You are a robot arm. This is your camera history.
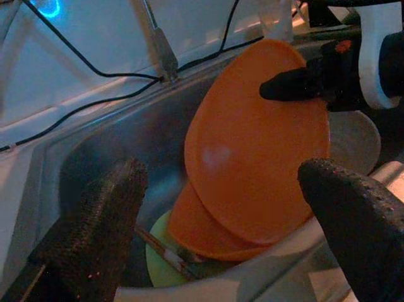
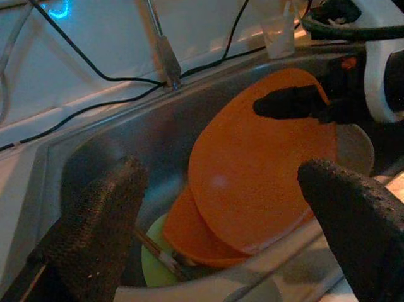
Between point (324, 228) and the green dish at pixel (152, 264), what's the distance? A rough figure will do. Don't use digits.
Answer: Twelve inches
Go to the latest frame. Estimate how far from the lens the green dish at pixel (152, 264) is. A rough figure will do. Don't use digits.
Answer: Fourteen inches
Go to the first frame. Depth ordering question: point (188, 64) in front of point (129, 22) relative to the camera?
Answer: No
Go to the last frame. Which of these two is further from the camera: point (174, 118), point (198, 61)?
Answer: Point (198, 61)
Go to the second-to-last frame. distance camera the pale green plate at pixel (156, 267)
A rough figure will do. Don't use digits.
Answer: Thirteen inches
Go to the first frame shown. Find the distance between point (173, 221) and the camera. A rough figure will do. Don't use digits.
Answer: Fourteen inches
